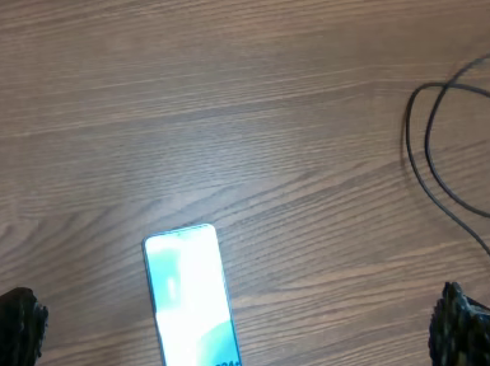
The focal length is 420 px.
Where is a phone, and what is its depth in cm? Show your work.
Location: (183, 261)
Edge pixels: (156, 315), (228, 302)
Size in pixels = √((228 − 156)² + (315 − 302)²) = 73 px
Actual size ≈ 7.4 cm
Depth = focal length × actual size / size in pixels = 420 × 7.4 / 73 = 42.6 cm
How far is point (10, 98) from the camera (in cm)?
43.4
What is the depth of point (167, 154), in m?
0.46
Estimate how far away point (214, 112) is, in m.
0.49
